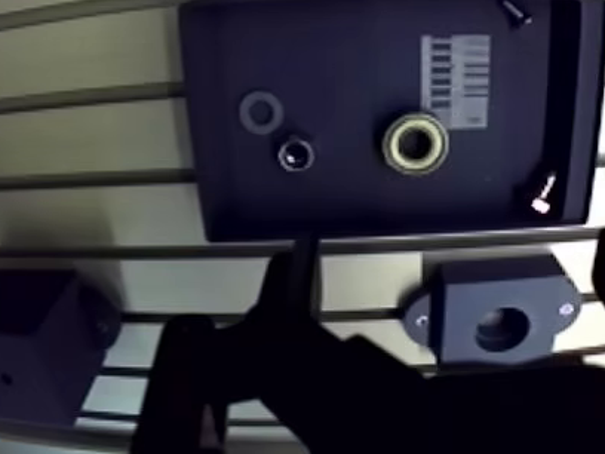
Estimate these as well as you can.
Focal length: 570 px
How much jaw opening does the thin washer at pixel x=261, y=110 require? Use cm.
2.3 centimetres
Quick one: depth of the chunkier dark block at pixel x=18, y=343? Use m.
0.273 metres
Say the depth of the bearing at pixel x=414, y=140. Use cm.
29.8 centimetres
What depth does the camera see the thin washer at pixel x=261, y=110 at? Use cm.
29.2 centimetres
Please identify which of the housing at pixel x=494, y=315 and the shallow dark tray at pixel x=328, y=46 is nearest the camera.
the shallow dark tray
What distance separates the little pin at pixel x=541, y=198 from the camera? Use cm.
30.3 centimetres
